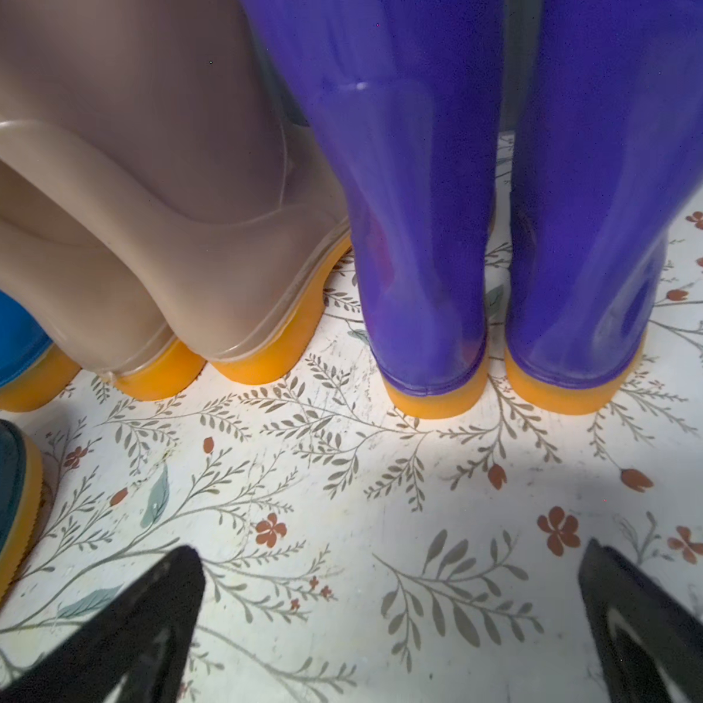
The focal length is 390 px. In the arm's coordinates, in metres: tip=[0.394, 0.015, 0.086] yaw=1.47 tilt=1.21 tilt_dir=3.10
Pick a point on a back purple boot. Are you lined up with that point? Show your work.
Back purple boot: at (655, 79)
Spot straight below the gripper: (429, 627)
Offset right in the picture ≈ 0.064 m
Offset up in the picture ≈ 0.064 m
Picture right, in the arm's axes = (cos(yaw), sin(yaw)) = (cos(1.47), sin(1.47)) = (0.101, 0.995)
Picture up, in the arm's axes = (-sin(yaw), cos(yaw)) = (-0.995, 0.101)
Move = offset right * picture right + offset up * picture up = 0.064 * (0.101, 0.995) + 0.064 * (-0.995, 0.101) = (-0.057, 0.070) m
Target = tip + move = (0.394, 0.015) + (-0.057, 0.070) = (0.337, 0.085) m
Distance to move = sqrt((-0.057)^2 + 0.070^2) = 0.090 m
Lined up (within 0.02 m)? 0.090 >= 0.02, so no
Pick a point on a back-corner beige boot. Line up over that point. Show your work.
Back-corner beige boot: at (116, 98)
Spot straight below the gripper: (429, 627)
Offset right in the picture ≈ -0.087 m
Offset up in the picture ≈ 0.121 m
Picture right, in the arm's axes = (cos(yaw), sin(yaw)) = (cos(1.47), sin(1.47)) = (0.101, 0.995)
Picture up, in the arm's axes = (-sin(yaw), cos(yaw)) = (-0.995, 0.101)
Move = offset right * picture right + offset up * picture up = -0.087 * (0.101, 0.995) + 0.121 * (-0.995, 0.101) = (-0.129, -0.074) m
Target = tip + move = (0.394, 0.015) + (-0.129, -0.074) = (0.265, -0.059) m
Distance to move = sqrt((-0.129)^2 + (-0.074)^2) = 0.149 m
Lined up before the move (within 0.02 m)? 0.149 >= 0.02, so no
